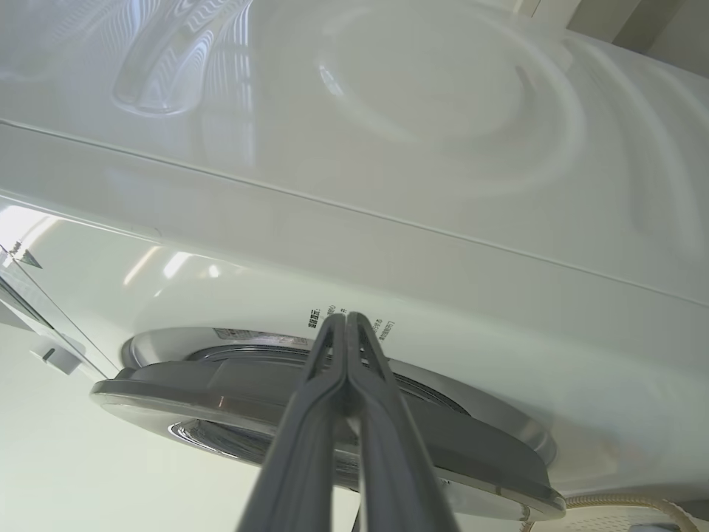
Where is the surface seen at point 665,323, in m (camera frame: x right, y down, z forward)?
(0.171, 0.032, 0.206)

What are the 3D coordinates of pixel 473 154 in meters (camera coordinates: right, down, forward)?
(0.084, -0.078, 0.260)

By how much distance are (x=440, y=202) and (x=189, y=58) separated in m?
0.211

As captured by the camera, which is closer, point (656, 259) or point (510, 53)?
point (656, 259)

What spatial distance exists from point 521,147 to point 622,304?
0.434 ft

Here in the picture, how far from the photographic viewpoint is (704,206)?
281 millimetres

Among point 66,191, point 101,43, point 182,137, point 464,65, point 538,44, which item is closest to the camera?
point 66,191

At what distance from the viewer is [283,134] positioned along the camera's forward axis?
0.757ft

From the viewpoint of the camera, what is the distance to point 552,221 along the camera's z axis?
0.766ft

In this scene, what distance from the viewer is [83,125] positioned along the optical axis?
199 millimetres

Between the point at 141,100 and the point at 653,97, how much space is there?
48.4 cm

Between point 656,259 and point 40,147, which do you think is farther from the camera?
point 656,259

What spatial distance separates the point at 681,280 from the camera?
22.6 cm

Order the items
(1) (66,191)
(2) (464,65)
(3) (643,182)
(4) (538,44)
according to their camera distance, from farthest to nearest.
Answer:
(4) (538,44), (2) (464,65), (3) (643,182), (1) (66,191)

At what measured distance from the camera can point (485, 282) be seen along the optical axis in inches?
7.79

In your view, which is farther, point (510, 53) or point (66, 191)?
point (510, 53)

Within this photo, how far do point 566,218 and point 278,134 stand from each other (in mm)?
190

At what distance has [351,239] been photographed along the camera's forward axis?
196mm

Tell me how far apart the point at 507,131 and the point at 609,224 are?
9.9 cm

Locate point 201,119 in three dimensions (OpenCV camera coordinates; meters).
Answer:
(-0.095, -0.092, 0.224)

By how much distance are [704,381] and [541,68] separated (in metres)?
0.309

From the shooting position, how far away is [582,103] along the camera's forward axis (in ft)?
1.107

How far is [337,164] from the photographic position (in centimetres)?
22.6
